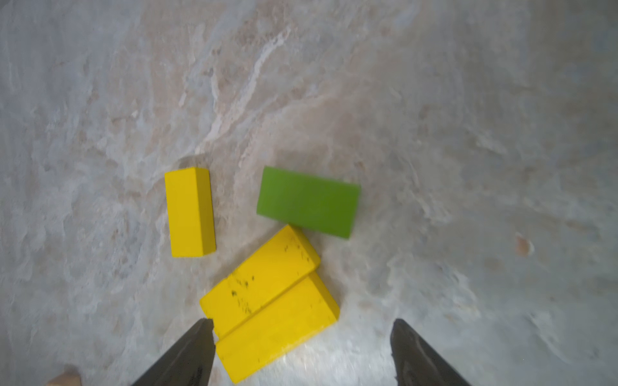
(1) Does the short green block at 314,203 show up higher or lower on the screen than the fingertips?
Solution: Higher.
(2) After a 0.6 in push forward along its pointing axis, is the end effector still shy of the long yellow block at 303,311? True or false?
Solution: True
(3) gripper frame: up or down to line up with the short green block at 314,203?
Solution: Up.
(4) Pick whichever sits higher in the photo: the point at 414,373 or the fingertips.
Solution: The fingertips.
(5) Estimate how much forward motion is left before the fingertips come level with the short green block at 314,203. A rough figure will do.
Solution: Approximately 0.05 m.
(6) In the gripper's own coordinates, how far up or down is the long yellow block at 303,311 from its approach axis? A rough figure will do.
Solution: Down by 0.03 m.
